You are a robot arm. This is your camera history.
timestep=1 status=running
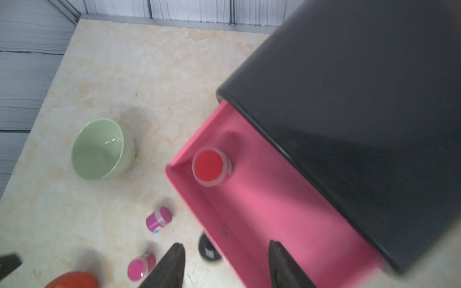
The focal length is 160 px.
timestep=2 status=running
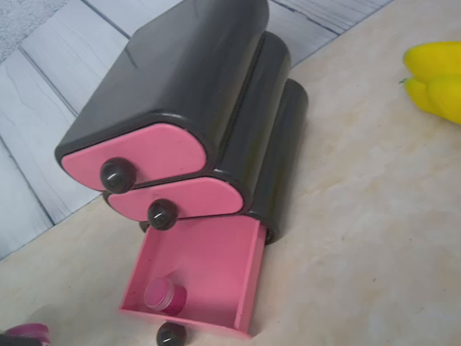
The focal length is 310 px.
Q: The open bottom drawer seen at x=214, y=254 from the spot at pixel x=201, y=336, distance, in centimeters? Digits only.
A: 8.1
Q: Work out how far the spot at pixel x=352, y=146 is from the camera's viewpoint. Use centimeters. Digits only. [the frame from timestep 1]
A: 11.4
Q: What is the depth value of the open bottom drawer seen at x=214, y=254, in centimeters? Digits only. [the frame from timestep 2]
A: 34.1
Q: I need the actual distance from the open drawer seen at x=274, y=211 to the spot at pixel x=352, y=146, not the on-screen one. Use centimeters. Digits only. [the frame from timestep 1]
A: 8.8
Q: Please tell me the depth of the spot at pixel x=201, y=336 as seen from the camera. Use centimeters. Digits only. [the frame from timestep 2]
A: 30.4
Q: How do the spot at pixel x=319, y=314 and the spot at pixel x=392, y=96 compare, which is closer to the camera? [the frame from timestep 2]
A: spot at pixel x=319, y=314
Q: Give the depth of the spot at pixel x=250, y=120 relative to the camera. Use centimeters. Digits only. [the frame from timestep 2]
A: 31.0
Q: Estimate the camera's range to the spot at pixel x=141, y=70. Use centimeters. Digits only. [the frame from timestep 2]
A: 30.4
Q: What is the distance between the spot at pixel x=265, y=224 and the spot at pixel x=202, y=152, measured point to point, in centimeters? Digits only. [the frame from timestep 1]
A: 9.3
